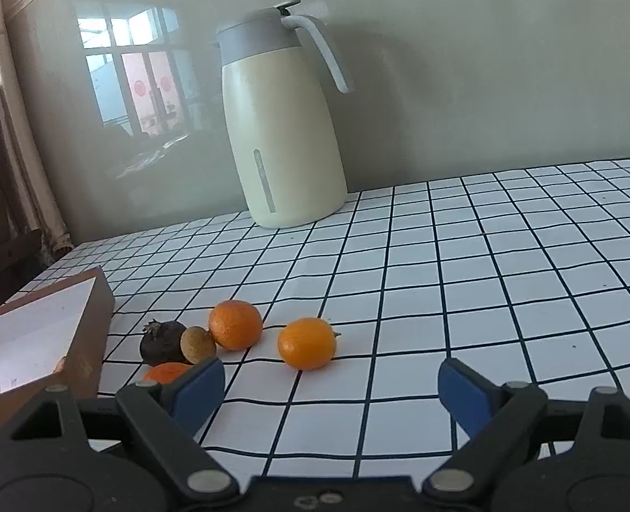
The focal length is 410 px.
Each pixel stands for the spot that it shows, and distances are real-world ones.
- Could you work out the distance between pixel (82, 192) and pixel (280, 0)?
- 53.0 cm.
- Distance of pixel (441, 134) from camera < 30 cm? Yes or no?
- No.
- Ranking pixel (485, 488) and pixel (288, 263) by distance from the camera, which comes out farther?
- Pixel (288, 263).
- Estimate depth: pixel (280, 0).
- 51.3 cm.
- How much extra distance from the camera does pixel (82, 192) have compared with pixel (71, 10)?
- 15.9 cm.
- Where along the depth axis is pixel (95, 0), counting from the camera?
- 55.7 cm.
